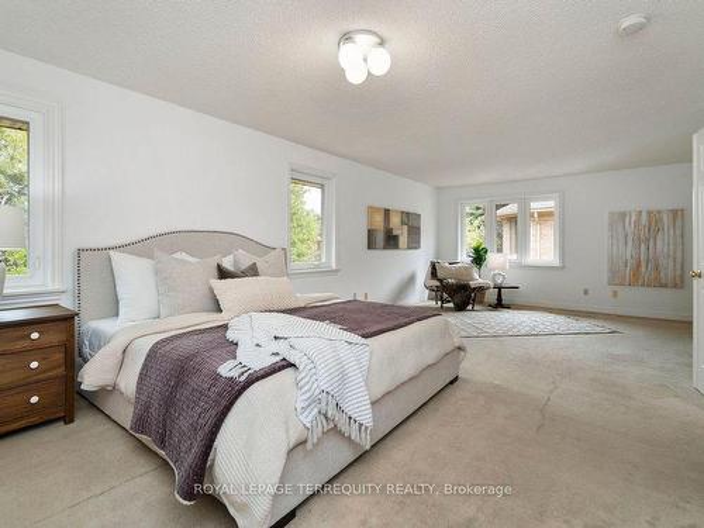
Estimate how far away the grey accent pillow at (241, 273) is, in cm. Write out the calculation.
Edges: (217, 271), (258, 270)
True size ≈ 32.7 cm
Size in pixels = √((258 − 217)² + (271 − 270)²) = 41 px
Focal length ≈ 360 px
Distance = focal length × true size / size in pixels = 360 × 32.7 / 41 = 287.1 cm
